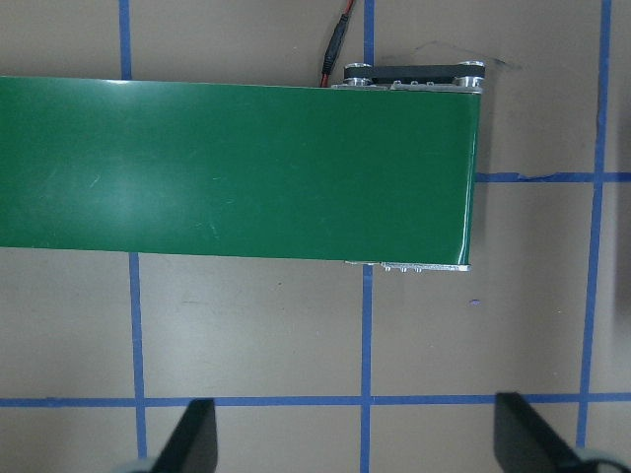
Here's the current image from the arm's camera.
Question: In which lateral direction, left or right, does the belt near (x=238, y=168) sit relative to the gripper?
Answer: Left.

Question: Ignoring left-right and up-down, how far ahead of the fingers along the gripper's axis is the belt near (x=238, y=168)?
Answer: 0.255 m.

